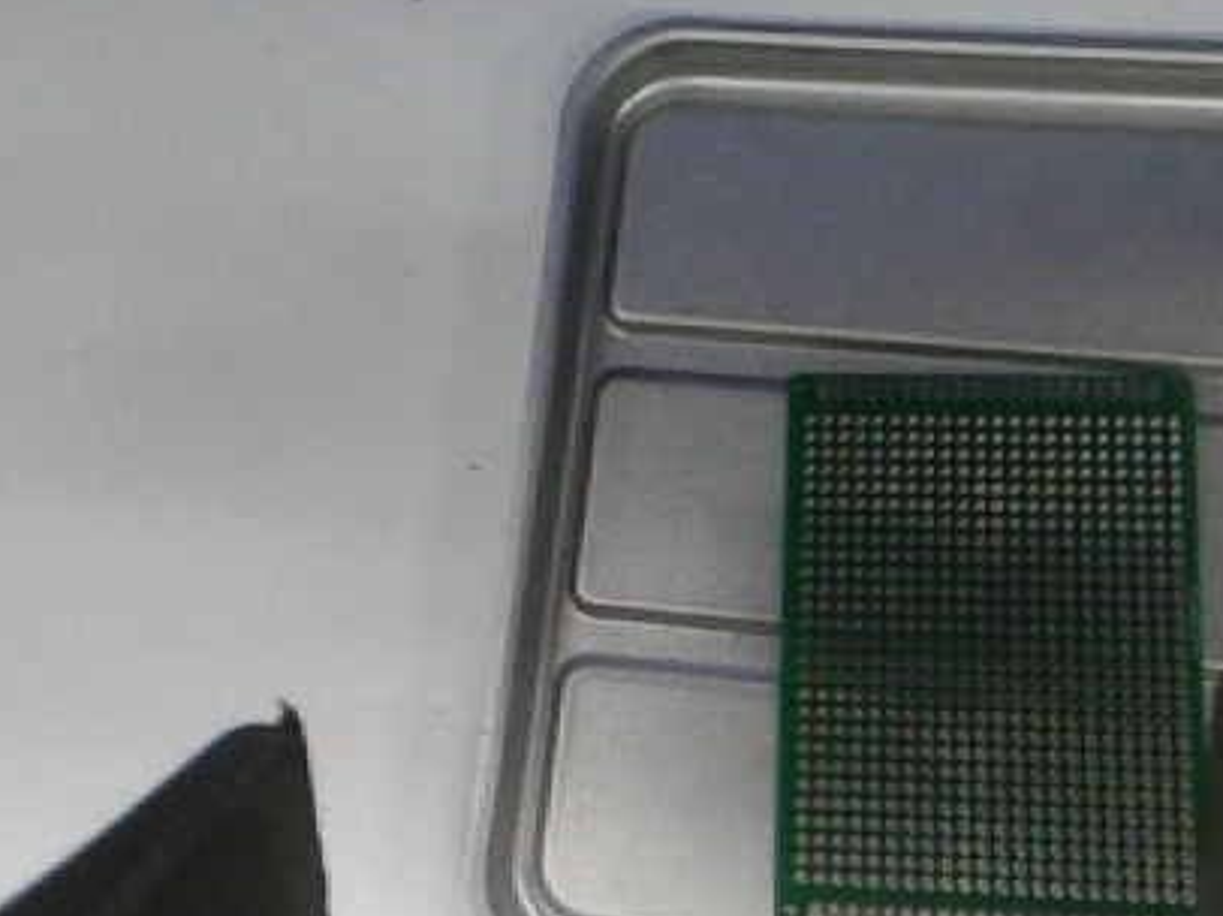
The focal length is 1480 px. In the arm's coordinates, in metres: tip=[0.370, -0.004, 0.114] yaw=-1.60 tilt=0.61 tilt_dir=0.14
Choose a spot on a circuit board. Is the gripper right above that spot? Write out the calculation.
Circuit board: at (989, 652)
Spot straight below the gripper: (850, 797)
Offset right in the image ≈ 0.021 m
Offset up in the image ≈ 0.021 m
Image right, in the arm's axes = (cos(yaw), sin(yaw)) = (cos(-1.60), sin(-1.60)) = (-0.029, -1.000)
Image up, in the arm's axes = (-sin(yaw), cos(yaw)) = (1.000, -0.029)
Move = offset right · image right + offset up · image up = 0.021 · (-0.029, -1.000) + 0.021 · (1.000, -0.029) = (0.020, -0.022) m
Goal = tip + move = (0.370, -0.004) + (0.020, -0.022) = (0.390, -0.026) m
Length of the move = √(0.020² + (-0.022)²) = 0.030 m
Lined up (within 0.02 m)? 0.030 ≥ 0.02, so no
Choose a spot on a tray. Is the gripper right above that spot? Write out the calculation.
Tray: at (685, 718)
Spot straight below the gripper: (850, 797)
Offset right in the image ≈ -0.024 m
Offset up in the image ≈ 0.012 m
Image right, in the arm's axes = (cos(yaw), sin(yaw)) = (cos(-1.60), sin(-1.60)) = (-0.029, -1.000)
Image up, in the arm's axes = (-sin(yaw), cos(yaw)) = (1.000, -0.029)
Move = offset right · image right + offset up · image up = -0.024 · (-0.029, -1.000) + 0.012 · (1.000, -0.029) = (0.013, 0.024) m
Goal = tip + move = (0.370, -0.004) + (0.013, 0.024) = (0.383, 0.020) m
Length of the move = √(0.013² + 0.024²) = 0.027 m
Lined up (within 0.02 m)? 0.027 ≥ 0.02, so no
